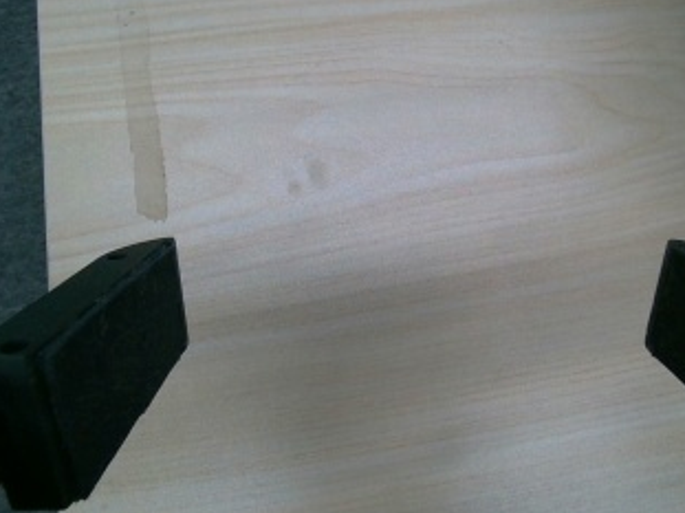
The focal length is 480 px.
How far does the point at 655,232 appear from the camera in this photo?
14.8cm

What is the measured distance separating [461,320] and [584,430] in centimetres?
4.8

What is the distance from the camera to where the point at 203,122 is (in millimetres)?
157

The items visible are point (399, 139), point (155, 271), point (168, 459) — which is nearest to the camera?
point (155, 271)

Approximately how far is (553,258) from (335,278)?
69mm

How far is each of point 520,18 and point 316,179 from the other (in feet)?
0.314

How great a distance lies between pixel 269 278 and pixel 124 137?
0.066 meters

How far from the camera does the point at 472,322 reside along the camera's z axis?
143 mm

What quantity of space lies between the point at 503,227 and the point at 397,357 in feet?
0.175

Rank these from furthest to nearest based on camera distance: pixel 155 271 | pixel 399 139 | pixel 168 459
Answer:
pixel 399 139
pixel 168 459
pixel 155 271

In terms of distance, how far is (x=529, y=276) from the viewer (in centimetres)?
14.6

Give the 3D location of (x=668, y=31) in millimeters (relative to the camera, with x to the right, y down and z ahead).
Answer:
(120, -83, 164)

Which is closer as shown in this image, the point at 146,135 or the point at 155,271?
the point at 155,271

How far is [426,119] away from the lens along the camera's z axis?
15.7 cm

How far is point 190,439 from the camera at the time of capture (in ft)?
0.449

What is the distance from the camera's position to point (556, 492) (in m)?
0.132

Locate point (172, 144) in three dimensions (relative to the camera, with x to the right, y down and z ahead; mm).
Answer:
(-53, -36, 156)

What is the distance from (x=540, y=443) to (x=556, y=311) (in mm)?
40

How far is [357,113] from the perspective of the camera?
0.518 feet

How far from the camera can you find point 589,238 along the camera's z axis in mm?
148

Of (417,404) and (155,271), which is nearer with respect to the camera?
(155,271)

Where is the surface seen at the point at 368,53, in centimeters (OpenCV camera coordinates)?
(0.9, -6.9, 16.3)

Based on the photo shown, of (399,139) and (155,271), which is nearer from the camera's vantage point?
(155,271)
